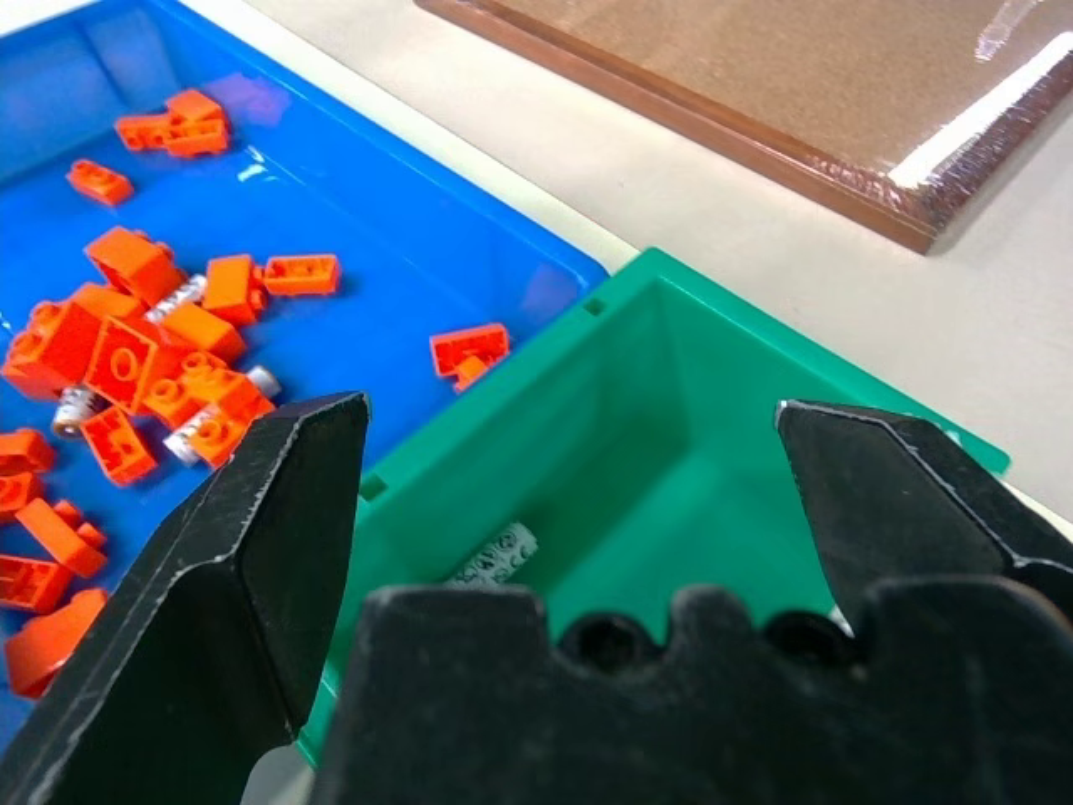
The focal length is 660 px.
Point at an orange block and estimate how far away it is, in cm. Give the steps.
Pixel: (94, 180)
Edge pixels: (72, 169), (128, 197)
Size in pixels = √((128 - 72)² + (197 - 169)²) = 63 px
True size ≈ 3.1 cm
Distance from the camera = focal length × true size / size in pixels = 660 × 3.1 / 63 = 32.5 cm
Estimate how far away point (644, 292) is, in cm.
19.6
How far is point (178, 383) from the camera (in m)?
0.252
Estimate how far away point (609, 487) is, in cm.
23.2
